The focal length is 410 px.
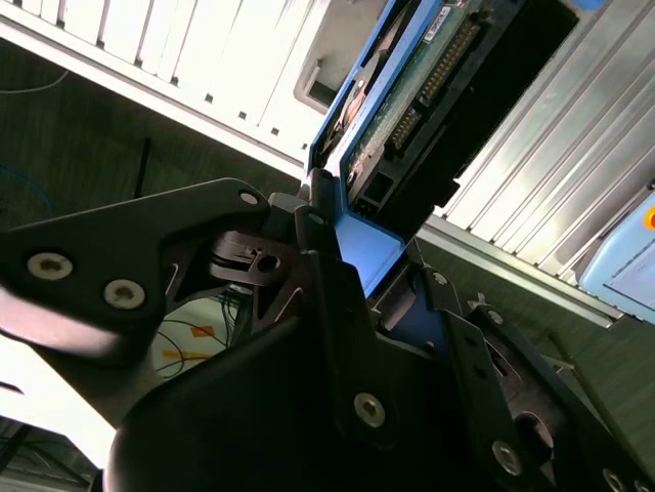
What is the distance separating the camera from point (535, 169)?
1.598ft

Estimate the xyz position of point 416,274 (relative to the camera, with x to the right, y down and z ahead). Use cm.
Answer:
(2.9, 1.0, 13.0)

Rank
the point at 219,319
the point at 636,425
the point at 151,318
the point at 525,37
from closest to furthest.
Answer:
the point at 151,318 < the point at 525,37 < the point at 219,319 < the point at 636,425

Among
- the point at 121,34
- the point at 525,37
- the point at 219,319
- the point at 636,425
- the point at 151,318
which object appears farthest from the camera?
the point at 636,425

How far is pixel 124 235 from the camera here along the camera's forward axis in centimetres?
7.9

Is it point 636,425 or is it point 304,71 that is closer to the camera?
point 304,71

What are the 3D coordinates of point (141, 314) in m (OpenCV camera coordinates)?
(-0.031, 0.012, 0.067)

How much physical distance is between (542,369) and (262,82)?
411 millimetres

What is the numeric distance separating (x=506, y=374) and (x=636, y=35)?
1.552 feet

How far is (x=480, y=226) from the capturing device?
1.734 ft

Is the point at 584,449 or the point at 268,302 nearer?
the point at 584,449

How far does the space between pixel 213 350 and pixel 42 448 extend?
0.726 m

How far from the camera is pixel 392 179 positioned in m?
0.126

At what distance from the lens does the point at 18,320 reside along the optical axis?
0.062 metres

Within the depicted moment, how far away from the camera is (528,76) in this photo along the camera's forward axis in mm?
106

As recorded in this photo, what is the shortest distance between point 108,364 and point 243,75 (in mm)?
422

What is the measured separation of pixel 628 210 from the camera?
51.7 cm

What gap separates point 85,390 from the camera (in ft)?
0.208

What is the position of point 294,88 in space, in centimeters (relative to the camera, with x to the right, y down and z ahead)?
(-3.5, -16.5, 43.1)

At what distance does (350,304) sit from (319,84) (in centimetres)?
38.1

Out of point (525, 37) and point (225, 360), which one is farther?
point (525, 37)

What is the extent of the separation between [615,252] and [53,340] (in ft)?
1.948

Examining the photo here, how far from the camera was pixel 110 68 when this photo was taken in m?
0.438
